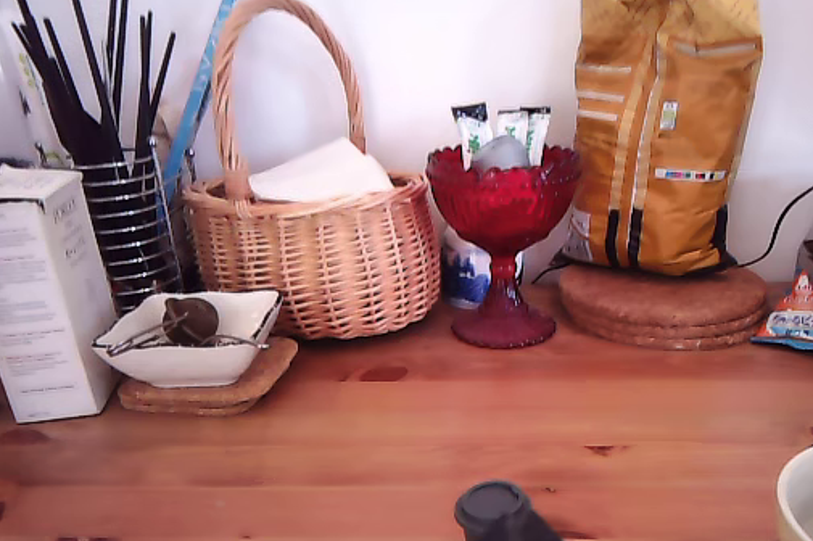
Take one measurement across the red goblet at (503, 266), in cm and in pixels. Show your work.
Physical size ≈ 16.0 cm
Edge pixels: (503, 171), (503, 346)
Size in pixels = 346 − 171 = 175 px
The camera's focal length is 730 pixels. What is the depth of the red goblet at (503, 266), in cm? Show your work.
Depth = focal length × physical size / size in pixels = 730 × 16.0 / 175 = 66.7 cm
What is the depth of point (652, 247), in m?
0.717
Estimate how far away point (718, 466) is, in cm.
49.1
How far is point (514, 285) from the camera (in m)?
0.696
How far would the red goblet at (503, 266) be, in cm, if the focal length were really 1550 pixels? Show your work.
Depth = focal length × physical size / size in pixels = 1550 × 16.0 / 175 = 141.7 cm
